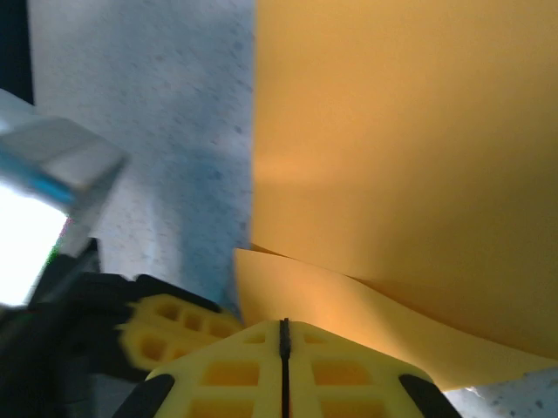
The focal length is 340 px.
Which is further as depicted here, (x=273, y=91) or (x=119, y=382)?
(x=273, y=91)

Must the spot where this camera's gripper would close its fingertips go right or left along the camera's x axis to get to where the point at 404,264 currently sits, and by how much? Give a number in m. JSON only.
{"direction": "right", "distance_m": 0.034}

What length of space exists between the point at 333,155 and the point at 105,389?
0.103 m

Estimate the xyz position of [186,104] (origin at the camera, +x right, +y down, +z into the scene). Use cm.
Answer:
(-5.0, -5.8, 18.2)

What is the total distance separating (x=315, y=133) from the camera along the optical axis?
11.8cm

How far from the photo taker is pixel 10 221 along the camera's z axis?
0.277ft

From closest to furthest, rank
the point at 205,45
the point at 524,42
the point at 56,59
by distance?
the point at 524,42 < the point at 205,45 < the point at 56,59

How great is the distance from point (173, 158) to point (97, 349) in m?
0.115

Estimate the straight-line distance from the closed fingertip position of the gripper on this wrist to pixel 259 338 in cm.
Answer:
1.5

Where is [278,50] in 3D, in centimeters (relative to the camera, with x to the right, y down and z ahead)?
(-0.1, -6.1, 12.8)

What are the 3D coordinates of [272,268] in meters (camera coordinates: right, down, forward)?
(-0.003, 0.023, 0.139)

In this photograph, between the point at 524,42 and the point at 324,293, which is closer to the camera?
the point at 524,42

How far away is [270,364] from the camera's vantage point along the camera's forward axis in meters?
0.066

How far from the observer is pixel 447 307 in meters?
0.089

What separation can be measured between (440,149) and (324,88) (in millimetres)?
45

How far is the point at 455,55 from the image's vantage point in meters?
0.083

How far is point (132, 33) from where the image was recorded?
228 millimetres

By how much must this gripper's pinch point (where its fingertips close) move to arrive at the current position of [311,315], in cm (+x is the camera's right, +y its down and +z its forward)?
(1.0, 0.3, 3.2)

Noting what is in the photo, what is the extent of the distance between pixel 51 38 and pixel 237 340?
48.7cm

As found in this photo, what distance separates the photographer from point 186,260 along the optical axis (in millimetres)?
196

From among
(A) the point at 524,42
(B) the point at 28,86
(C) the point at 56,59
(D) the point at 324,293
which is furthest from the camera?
(B) the point at 28,86

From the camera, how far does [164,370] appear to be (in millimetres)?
65

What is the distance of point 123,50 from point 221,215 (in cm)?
16.3

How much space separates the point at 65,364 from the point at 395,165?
0.117m

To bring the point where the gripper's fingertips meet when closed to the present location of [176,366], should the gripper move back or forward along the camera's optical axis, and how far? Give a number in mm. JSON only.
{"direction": "back", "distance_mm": 27}

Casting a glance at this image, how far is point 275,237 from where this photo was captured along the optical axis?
0.137 meters

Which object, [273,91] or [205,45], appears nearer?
[273,91]
